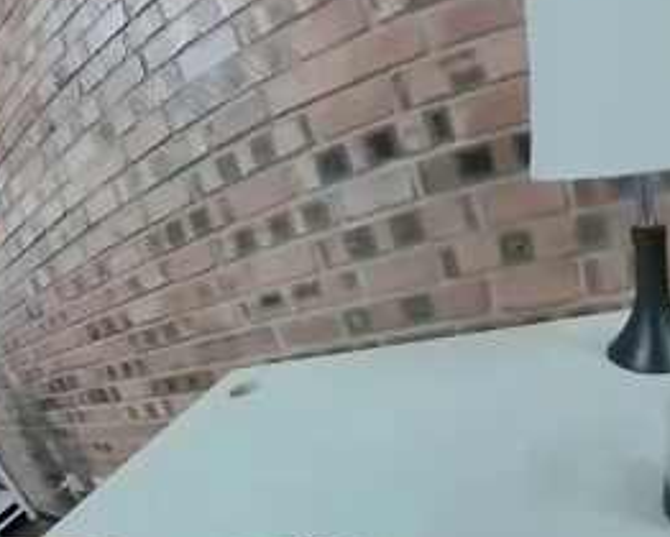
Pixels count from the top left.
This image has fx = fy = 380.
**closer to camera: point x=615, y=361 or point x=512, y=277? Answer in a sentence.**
Point x=615, y=361 is in front.

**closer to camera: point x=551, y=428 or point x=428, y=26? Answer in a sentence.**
Point x=551, y=428 is in front.

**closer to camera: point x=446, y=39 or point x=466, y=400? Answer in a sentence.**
Point x=466, y=400 is in front.

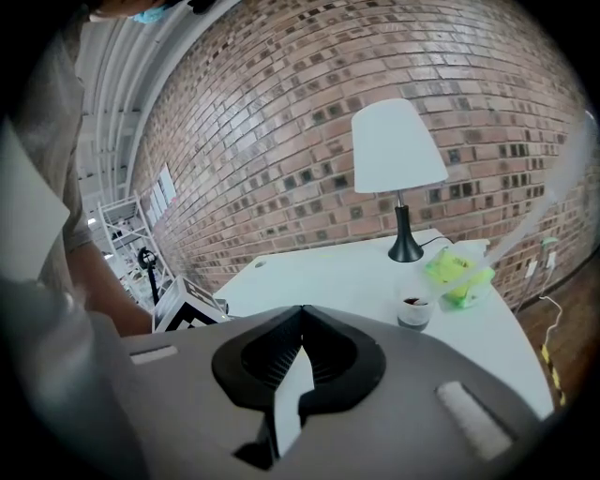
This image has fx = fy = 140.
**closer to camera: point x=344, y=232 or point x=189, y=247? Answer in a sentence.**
Point x=344, y=232 is in front.

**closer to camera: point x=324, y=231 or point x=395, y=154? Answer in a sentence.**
Point x=395, y=154 is in front.

